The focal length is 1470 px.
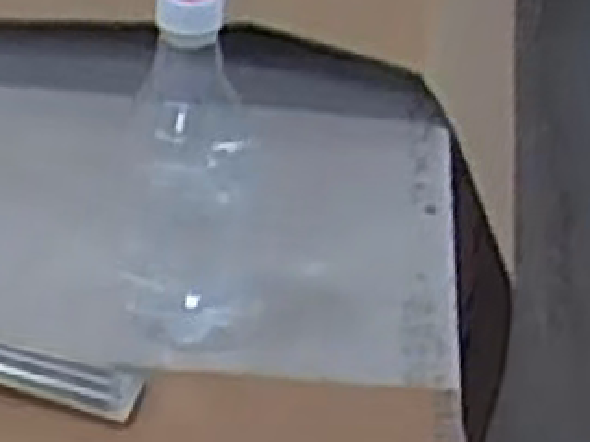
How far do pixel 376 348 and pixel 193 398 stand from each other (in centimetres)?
10.3

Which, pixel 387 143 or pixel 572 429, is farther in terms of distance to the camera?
pixel 572 429

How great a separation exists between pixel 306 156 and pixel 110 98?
0.430ft

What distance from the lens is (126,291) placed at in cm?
80.0

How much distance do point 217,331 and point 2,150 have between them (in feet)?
0.664

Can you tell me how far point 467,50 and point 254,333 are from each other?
2.454 ft

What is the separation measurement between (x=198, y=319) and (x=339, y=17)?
26.91 inches

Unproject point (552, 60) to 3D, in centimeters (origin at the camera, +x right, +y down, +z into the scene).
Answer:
(34.9, -21.9, 204.3)

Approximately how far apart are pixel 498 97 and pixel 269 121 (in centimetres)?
63.6

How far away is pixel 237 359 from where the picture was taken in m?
0.783

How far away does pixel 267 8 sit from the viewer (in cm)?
141.3

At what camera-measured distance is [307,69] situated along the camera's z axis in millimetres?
970

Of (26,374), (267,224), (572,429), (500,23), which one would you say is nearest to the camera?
(26,374)

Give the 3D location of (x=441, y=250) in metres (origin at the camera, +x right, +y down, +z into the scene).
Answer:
(0.084, 0.017, 0.864)

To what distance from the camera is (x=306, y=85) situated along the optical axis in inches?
37.99

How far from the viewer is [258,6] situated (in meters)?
1.415

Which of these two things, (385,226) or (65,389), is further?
(385,226)

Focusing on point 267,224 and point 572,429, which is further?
point 572,429

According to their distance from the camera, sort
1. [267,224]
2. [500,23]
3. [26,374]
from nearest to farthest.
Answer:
[26,374] → [267,224] → [500,23]

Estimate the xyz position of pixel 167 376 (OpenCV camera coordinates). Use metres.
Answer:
(-0.067, 0.081, 0.768)

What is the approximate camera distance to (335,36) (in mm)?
1442

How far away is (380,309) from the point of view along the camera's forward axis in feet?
2.693

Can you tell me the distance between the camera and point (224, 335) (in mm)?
795
